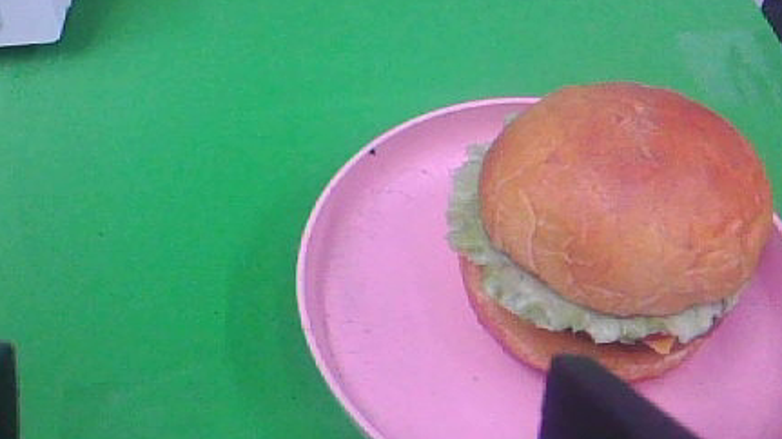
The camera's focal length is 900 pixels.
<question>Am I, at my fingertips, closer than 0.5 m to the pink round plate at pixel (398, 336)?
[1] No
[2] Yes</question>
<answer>2</answer>
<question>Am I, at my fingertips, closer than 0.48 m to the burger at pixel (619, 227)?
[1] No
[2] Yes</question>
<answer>2</answer>
